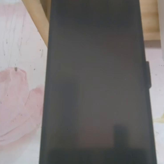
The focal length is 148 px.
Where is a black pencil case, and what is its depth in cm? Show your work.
Location: (98, 85)
Edges: (44, 103), (150, 103)
Size in pixels = 150 - 44 = 106 px
Physical size ≈ 6.6 cm
Depth = focal length * physical size / size in pixels = 148 * 6.6 / 106 = 9.2 cm
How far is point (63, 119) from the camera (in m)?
0.090
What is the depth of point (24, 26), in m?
0.237
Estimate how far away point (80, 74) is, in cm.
9.6
